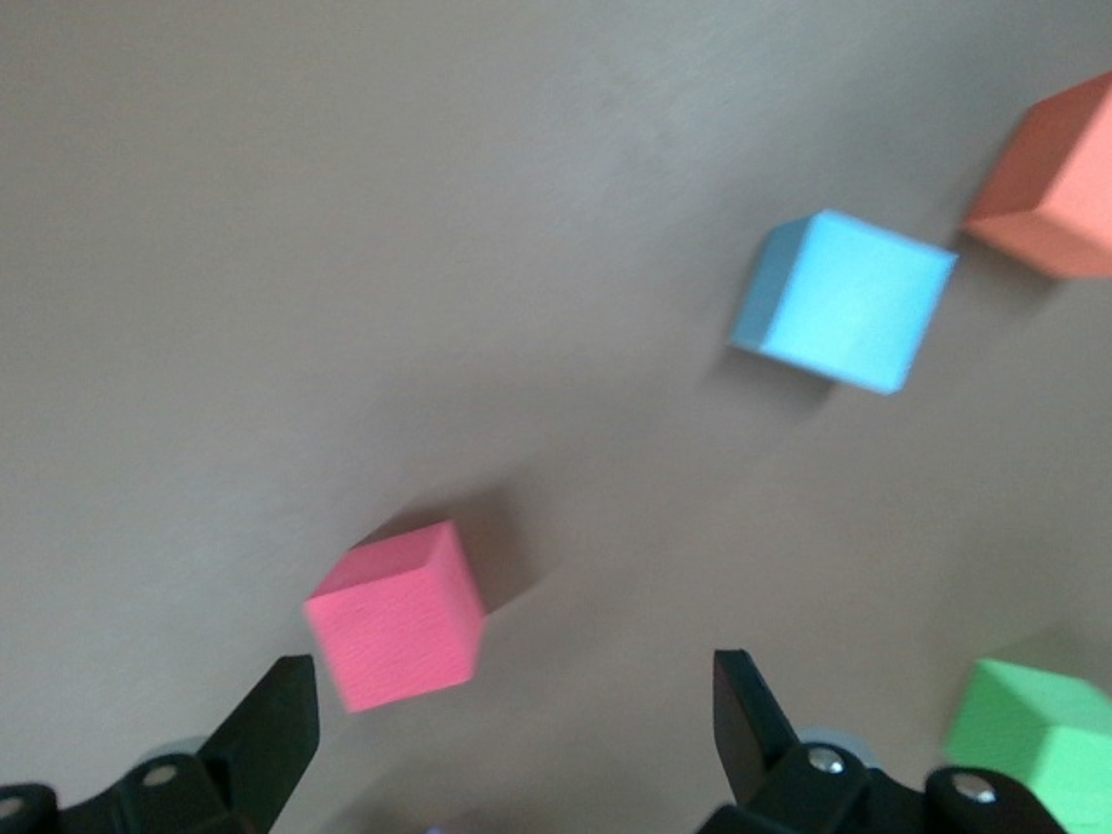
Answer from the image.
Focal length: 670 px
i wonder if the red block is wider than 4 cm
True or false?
true
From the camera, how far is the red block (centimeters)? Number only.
30.3
